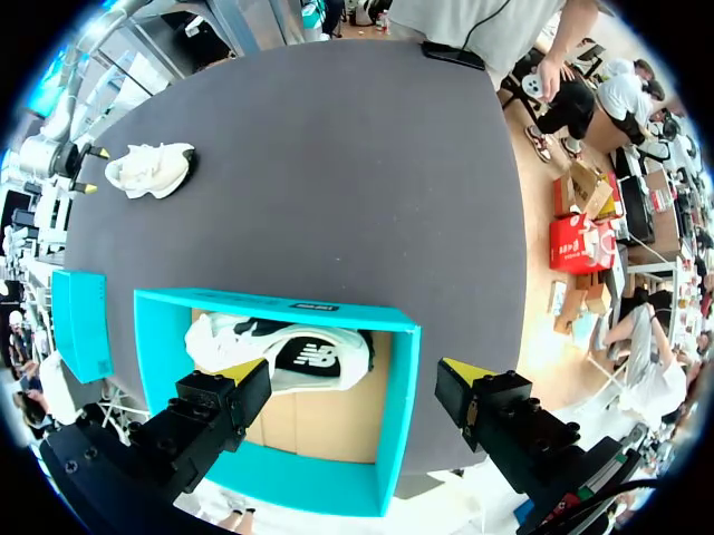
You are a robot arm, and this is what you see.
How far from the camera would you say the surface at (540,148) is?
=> 102.3 cm
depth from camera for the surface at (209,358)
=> 27.3 cm
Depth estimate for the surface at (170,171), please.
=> 32.0 cm
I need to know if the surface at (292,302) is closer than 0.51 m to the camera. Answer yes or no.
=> yes
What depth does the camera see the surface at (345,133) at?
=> 36.1 cm
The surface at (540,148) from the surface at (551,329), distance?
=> 115.5 cm
